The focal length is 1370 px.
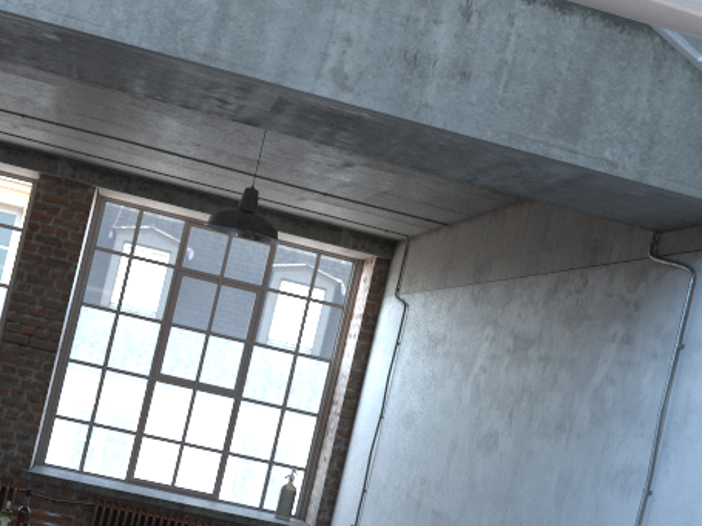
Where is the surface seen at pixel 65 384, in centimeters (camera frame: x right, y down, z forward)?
(-297, 127, 1428)

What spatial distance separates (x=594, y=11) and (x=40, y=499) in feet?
30.4

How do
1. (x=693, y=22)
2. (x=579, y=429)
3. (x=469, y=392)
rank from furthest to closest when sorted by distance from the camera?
(x=469, y=392) → (x=579, y=429) → (x=693, y=22)

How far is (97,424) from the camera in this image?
14284 mm

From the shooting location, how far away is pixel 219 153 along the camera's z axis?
10948mm

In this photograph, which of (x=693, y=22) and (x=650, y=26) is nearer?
(x=693, y=22)

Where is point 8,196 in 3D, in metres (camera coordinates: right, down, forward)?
(-3.53, -0.68, 14.29)

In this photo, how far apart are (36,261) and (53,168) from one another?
920 mm

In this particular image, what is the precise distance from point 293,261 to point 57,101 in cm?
491

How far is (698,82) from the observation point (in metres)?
5.88

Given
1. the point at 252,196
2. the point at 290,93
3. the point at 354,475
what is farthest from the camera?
the point at 354,475

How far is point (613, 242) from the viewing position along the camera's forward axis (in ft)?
25.1

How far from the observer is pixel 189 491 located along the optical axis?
14.4m

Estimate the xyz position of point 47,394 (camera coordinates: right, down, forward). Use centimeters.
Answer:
(-299, 129, 1348)

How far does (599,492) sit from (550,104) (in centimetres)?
220

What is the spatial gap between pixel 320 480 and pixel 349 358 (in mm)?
1312

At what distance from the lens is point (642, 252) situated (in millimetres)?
7154

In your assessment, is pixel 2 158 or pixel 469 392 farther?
pixel 2 158

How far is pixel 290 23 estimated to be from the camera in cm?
559

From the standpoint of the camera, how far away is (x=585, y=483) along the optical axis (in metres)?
7.12

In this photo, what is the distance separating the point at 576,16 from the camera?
5803 mm

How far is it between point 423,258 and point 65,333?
13.3 feet

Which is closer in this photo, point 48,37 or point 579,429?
point 48,37
